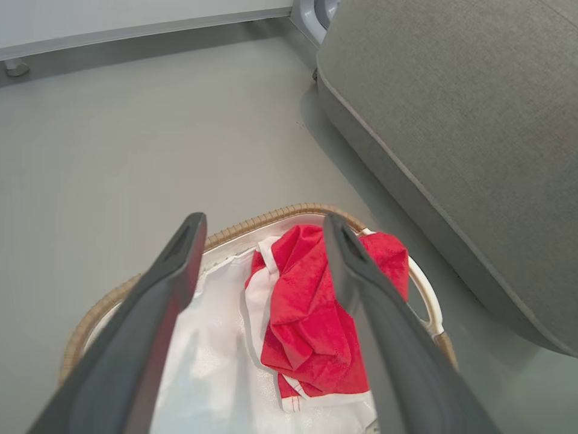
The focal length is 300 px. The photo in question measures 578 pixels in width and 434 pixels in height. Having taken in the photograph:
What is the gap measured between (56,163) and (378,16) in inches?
17.58

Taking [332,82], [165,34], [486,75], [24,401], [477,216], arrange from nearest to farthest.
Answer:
[24,401], [486,75], [477,216], [332,82], [165,34]

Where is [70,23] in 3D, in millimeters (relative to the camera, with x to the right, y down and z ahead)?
(-339, -302, 407)

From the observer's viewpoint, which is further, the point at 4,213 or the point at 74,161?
the point at 74,161

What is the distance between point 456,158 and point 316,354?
0.26 meters

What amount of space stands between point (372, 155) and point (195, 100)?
0.980 feet

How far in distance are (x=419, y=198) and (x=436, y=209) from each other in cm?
2.7

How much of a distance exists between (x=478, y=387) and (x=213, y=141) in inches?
19.22

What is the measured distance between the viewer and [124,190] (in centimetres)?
36.8

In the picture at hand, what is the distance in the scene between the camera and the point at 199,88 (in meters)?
0.49

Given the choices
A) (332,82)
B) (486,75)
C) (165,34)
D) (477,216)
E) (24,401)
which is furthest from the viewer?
(165,34)

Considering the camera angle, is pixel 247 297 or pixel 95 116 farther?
pixel 95 116

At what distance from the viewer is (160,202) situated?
1.242 feet

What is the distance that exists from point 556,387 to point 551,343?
5.28 inches

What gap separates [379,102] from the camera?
0.40 meters

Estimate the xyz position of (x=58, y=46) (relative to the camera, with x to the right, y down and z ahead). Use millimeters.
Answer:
(-370, -277, 421)

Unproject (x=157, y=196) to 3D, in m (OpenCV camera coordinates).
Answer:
(-0.176, -0.028, 0.380)

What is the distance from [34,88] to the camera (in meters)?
0.39

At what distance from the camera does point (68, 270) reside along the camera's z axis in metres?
0.30

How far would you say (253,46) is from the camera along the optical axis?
1.957 feet

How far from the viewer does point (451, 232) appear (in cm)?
39.9

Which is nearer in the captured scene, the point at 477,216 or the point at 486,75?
the point at 486,75

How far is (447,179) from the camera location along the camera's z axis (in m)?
0.37
